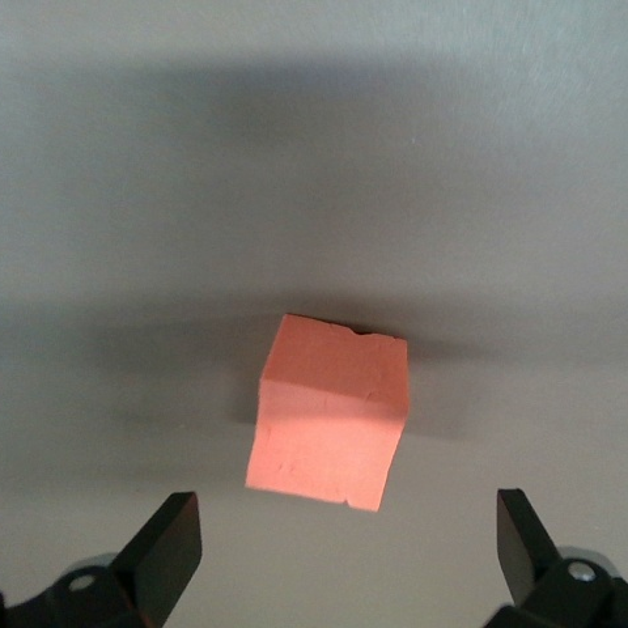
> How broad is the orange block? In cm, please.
6.1 centimetres
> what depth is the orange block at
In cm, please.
21.3 centimetres
